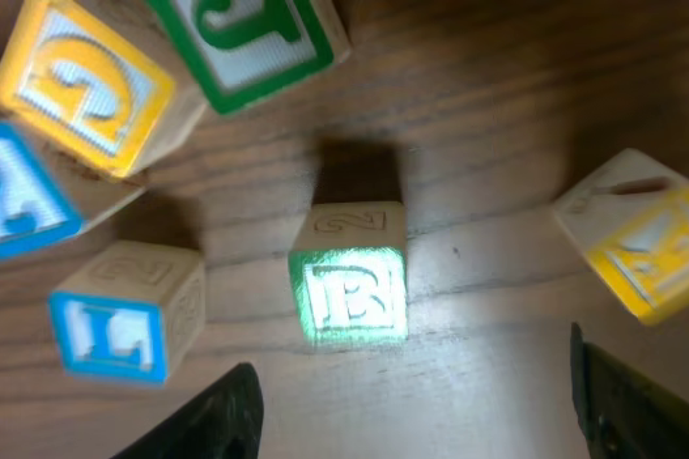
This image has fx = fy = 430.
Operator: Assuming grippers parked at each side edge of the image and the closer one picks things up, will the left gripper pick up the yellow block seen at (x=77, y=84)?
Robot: yes
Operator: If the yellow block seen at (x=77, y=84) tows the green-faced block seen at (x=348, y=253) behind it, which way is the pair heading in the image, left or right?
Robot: left
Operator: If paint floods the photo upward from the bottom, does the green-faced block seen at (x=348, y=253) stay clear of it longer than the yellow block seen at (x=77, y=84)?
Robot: no
